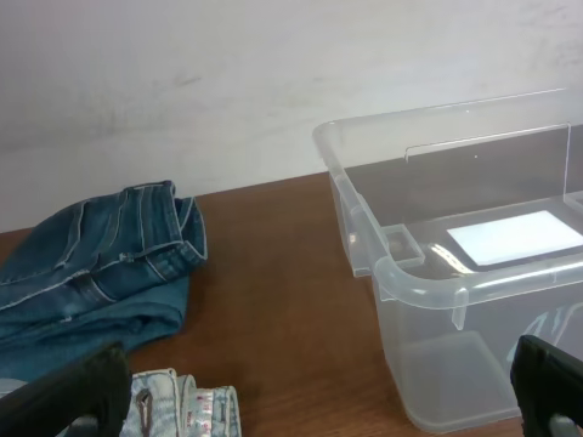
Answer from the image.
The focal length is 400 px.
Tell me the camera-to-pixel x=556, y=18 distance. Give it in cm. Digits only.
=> 57.4
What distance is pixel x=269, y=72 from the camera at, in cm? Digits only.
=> 55.7
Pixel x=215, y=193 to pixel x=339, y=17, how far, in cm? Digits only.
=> 31.2
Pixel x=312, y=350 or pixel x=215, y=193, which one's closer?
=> pixel x=312, y=350
